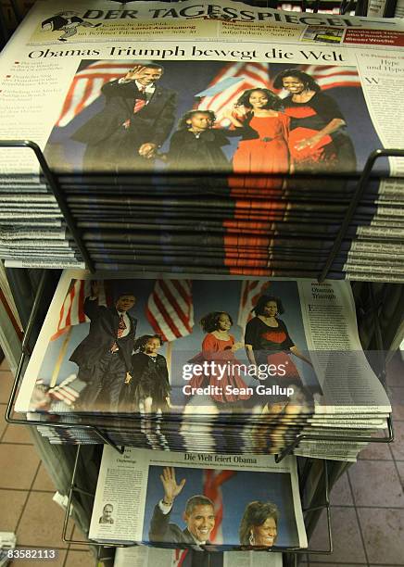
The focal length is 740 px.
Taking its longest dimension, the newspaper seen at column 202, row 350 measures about 0.383 m.
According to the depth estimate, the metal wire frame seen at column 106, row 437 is 0.898 m from the camera.
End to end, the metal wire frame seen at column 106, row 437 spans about 0.457 m.
